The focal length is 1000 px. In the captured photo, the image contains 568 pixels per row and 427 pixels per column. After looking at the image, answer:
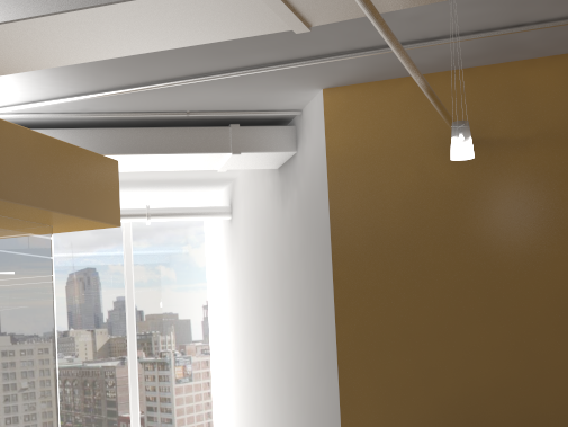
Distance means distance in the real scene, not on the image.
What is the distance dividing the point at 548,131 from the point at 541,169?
1.16ft

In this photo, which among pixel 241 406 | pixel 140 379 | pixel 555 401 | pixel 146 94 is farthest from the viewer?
pixel 140 379

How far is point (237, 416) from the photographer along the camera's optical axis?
1521 centimetres

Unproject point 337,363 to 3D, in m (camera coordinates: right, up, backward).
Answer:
(0.53, -1.47, -9.78)

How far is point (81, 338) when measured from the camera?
17.1 metres

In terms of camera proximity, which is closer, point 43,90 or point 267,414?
point 43,90

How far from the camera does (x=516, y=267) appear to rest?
9403 millimetres

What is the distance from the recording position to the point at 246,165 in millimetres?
11814

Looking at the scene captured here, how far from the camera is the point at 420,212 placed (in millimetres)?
9726

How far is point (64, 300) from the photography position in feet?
56.3

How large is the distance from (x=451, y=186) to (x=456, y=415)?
2154 mm

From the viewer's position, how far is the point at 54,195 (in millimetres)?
9092

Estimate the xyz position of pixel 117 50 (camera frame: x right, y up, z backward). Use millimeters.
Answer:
(-1144, 1116, -6879)

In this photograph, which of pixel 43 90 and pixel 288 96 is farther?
pixel 288 96

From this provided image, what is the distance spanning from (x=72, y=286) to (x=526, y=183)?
9.88m

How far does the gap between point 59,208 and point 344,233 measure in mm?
2796

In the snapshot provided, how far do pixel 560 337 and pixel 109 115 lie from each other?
5.02 m

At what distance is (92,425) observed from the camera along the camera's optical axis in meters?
16.9

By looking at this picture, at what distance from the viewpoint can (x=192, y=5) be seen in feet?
20.0

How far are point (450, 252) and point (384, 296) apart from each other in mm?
752

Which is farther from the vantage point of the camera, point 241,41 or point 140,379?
point 140,379

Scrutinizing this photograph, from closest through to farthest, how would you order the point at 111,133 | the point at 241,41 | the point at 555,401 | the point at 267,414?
the point at 241,41 < the point at 555,401 < the point at 111,133 < the point at 267,414

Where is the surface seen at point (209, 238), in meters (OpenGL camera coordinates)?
(-1.31, -0.44, -17.51)
